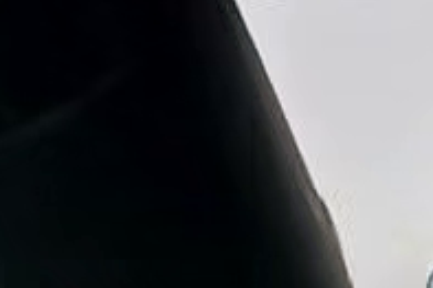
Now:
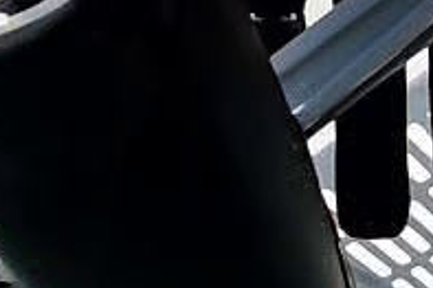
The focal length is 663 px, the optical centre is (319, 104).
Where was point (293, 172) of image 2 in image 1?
on the gripper
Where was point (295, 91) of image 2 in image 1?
moved
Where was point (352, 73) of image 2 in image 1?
moved
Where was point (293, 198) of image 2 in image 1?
on the gripper
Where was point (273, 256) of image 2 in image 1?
on the gripper
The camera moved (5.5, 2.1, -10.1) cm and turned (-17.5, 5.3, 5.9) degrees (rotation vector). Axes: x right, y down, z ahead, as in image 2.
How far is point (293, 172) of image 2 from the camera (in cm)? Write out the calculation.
Match in image 1: it moves with the camera, so can't triangulate
Depth by eye: about 6.4 cm
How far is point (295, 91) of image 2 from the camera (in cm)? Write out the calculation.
Match in image 1: it moved, so can't triangulate
Depth by eye: about 8.1 cm
